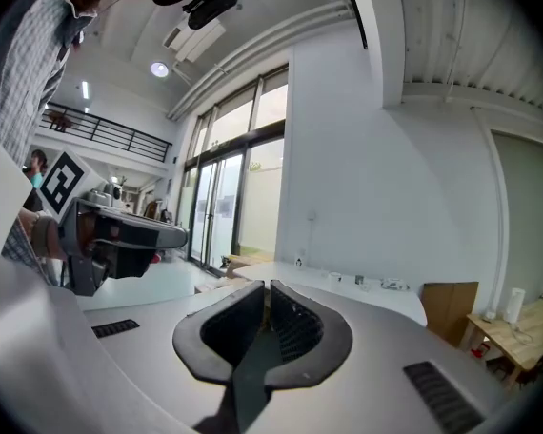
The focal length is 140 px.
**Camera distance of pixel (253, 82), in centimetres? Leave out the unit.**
281.8

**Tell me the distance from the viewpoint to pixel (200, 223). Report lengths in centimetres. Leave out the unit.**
302.5

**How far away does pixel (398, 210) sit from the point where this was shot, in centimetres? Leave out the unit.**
98.7

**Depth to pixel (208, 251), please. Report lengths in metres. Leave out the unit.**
2.732

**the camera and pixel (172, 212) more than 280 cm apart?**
Yes.

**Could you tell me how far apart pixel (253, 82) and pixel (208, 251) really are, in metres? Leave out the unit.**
4.253

